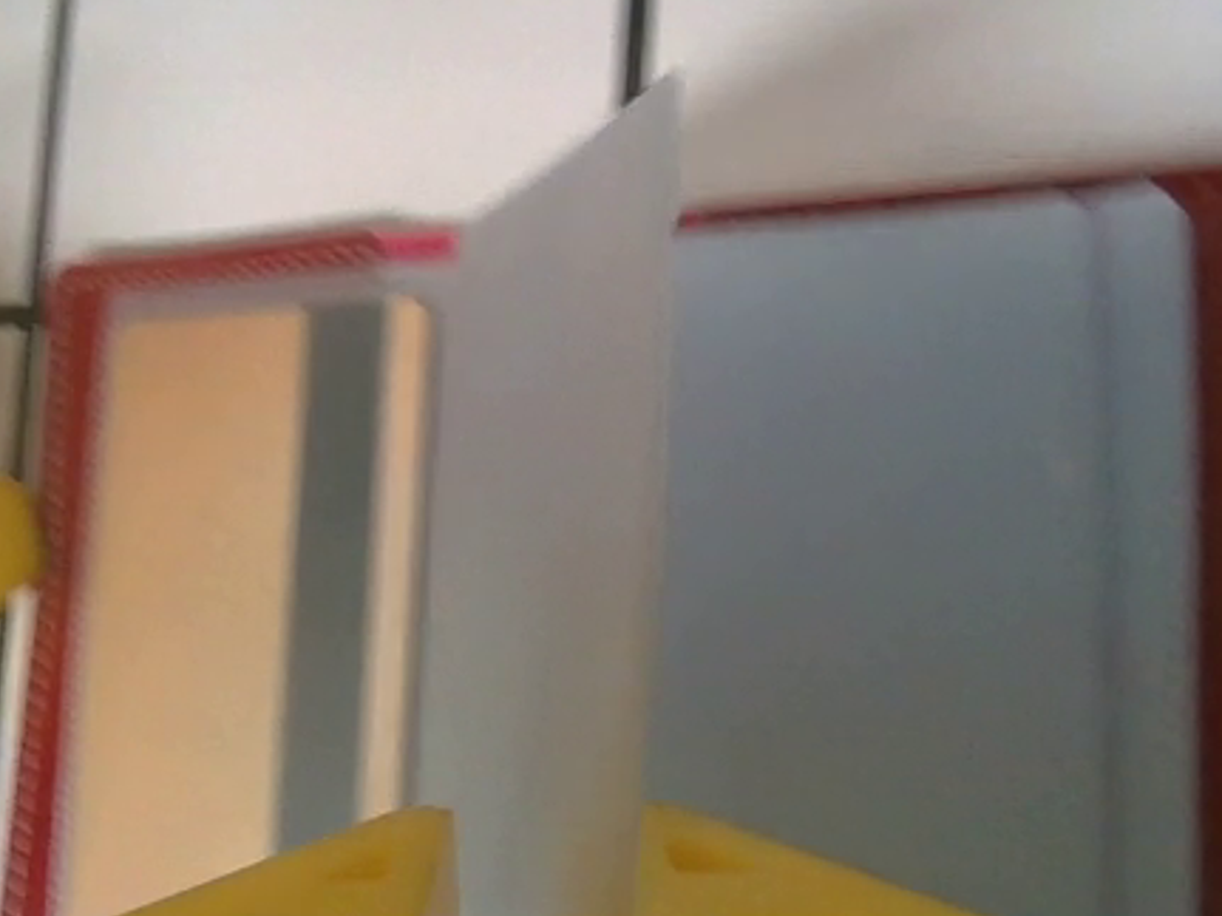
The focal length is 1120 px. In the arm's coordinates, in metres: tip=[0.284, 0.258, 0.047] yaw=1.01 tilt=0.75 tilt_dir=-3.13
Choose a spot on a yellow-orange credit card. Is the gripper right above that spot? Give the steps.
Yellow-orange credit card: at (208, 579)
Spot straight below the gripper: (647, 809)
Gap right in the image ≈ -0.059 m
Gap up in the image ≈ 0.026 m
Image right, in the arm's axes = (cos(yaw), sin(yaw)) = (cos(1.01), sin(1.01)) = (0.532, 0.847)
Image up, in the arm's axes = (-sin(yaw), cos(yaw)) = (-0.847, 0.532)
Move = gap right · image right + gap up · image up = -0.059 · (0.532, 0.847) + 0.026 · (-0.847, 0.532) = (-0.053, -0.036) m
New position = tip + move = (0.284, 0.258) + (-0.053, -0.036) = (0.231, 0.222) m
Distance to move = √((-0.053)² + (-0.036)²) = 0.064 m
Lined up (within 0.02 m)? 0.064 ≥ 0.02, so no
